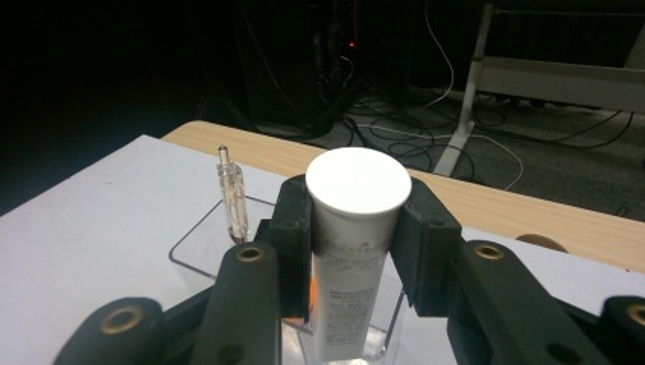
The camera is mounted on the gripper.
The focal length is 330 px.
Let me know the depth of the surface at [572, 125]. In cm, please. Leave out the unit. 170.4
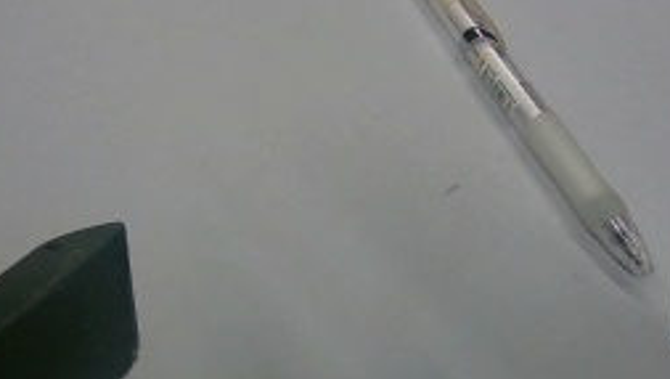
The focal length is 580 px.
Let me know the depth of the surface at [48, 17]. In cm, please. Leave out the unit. 23.2
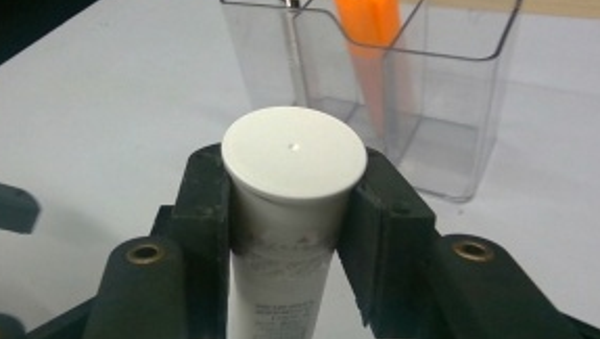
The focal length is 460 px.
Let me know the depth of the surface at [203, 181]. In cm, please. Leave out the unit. 8.5
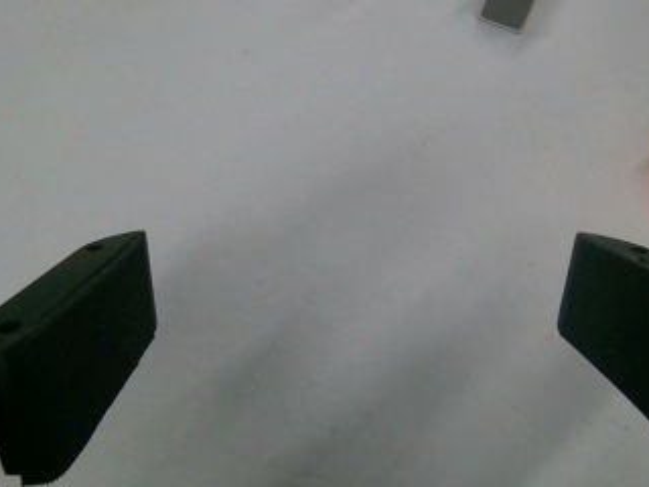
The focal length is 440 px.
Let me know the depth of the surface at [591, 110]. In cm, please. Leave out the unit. 15.9
